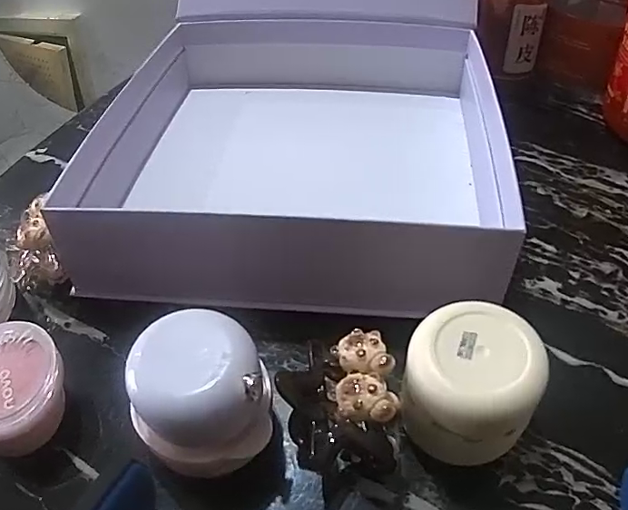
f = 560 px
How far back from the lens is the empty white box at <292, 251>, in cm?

Estimated at 24.1 centimetres.

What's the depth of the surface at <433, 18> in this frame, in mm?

The camera is 371 millimetres from the surface at <433, 18>.

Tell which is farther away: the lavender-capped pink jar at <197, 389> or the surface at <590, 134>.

The surface at <590, 134>, by depth.

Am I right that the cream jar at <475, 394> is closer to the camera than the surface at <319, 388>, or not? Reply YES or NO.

YES

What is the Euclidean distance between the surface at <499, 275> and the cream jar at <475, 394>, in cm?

It comes to 7.6 centimetres.

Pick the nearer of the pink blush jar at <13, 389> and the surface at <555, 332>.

the pink blush jar at <13, 389>

